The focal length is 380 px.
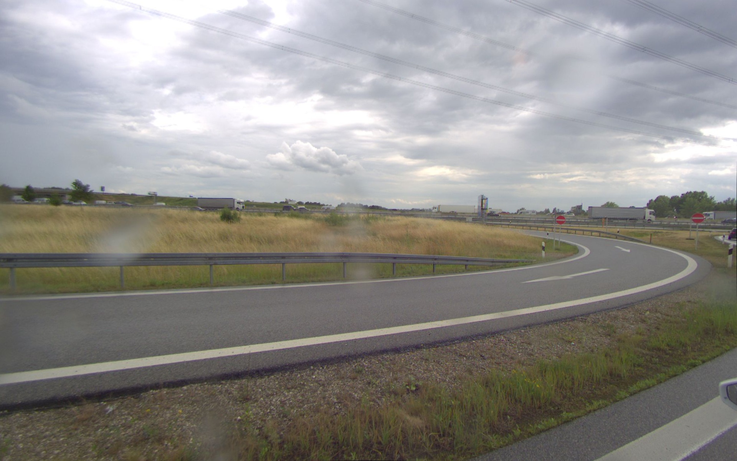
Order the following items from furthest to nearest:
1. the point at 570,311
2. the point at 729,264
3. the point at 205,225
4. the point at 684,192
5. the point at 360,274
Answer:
the point at 684,192 → the point at 205,225 → the point at 729,264 → the point at 360,274 → the point at 570,311

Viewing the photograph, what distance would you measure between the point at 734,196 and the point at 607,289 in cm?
2777

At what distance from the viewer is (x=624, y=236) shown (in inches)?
1642

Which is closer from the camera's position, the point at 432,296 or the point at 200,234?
the point at 432,296

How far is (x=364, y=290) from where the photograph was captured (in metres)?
8.89

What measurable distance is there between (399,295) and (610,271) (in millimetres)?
9285

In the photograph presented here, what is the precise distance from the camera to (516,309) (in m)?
6.76

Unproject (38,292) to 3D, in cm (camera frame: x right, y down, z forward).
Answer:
(-689, 118, 783)

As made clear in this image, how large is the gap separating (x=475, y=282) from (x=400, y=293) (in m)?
2.85

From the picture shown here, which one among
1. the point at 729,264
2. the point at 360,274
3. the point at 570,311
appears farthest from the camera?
the point at 729,264

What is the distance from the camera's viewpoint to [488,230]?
35.7 meters

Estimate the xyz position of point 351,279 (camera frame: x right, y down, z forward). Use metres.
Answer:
(-0.57, 1.27, 10.87)

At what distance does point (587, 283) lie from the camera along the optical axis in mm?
10226

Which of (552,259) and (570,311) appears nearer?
(570,311)

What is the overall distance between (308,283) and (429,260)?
5.76 meters

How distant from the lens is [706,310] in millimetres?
6911

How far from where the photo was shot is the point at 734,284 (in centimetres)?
987

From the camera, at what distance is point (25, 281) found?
8.66 metres

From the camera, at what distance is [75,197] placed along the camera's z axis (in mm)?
75588

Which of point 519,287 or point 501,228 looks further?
point 501,228

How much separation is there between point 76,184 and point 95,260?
282ft

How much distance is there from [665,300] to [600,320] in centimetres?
300

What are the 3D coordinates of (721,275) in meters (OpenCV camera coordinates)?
(11.30, 1.32, 12.19)
